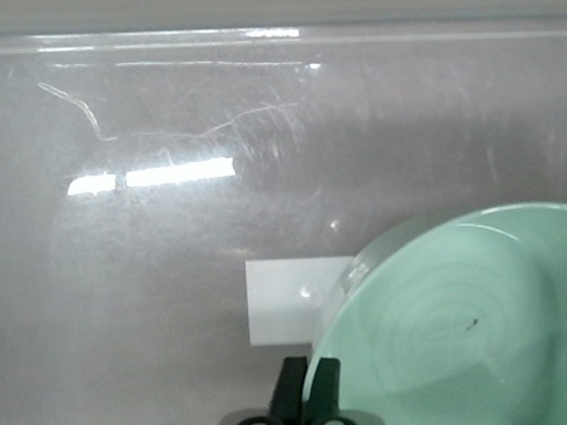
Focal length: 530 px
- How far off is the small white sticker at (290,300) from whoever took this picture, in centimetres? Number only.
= 21.8
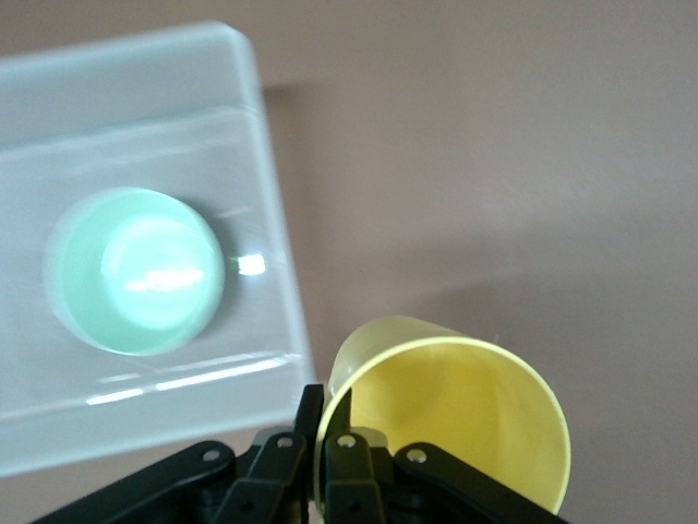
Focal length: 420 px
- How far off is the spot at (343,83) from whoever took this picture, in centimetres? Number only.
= 35.1
